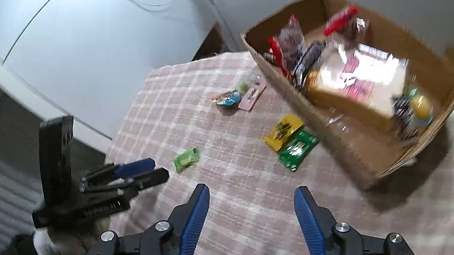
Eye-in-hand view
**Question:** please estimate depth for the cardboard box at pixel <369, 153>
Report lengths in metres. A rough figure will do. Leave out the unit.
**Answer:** 0.18

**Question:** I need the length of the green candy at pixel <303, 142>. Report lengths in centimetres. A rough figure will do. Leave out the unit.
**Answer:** 5

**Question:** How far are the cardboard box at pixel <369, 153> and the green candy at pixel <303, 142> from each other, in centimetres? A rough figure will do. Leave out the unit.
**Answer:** 8

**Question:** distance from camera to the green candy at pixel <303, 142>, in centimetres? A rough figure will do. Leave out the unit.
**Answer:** 22

